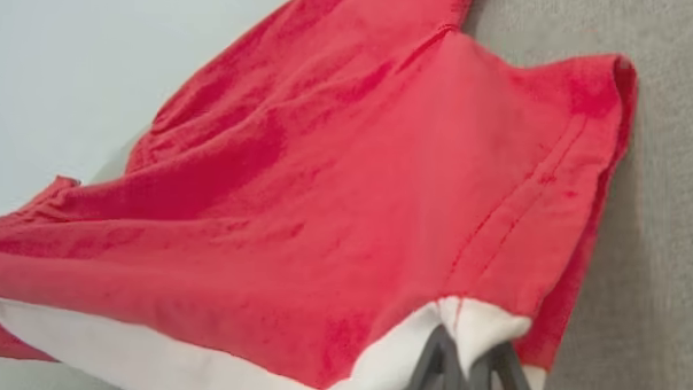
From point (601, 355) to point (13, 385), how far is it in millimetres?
460

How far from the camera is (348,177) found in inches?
9.84

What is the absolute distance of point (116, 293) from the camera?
0.763 ft

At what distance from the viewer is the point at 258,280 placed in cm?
21.5

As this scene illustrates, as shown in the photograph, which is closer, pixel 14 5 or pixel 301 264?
pixel 301 264

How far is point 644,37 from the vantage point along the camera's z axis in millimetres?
196

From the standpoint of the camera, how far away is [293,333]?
0.185 m

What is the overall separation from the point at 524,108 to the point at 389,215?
6.2 cm

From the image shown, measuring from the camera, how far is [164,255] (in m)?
0.259

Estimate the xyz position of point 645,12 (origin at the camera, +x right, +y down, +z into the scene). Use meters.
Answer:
(0.110, -0.070, 0.202)

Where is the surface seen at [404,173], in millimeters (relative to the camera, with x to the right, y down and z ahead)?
(22, -8, 223)

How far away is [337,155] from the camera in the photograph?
0.267 metres

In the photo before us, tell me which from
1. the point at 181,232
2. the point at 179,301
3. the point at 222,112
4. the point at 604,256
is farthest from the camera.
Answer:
the point at 222,112

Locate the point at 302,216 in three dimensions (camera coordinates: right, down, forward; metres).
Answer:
(-0.018, 0.010, 0.248)

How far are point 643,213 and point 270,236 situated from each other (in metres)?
0.149

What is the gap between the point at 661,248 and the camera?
0.150 m

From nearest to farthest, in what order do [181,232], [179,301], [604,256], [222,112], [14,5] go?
[604,256] < [179,301] < [181,232] < [222,112] < [14,5]

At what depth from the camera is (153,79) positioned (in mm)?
920

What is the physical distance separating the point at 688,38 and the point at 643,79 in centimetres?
2.1

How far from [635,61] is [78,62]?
0.885m

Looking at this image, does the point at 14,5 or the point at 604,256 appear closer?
the point at 604,256

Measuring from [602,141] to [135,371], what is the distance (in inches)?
7.17
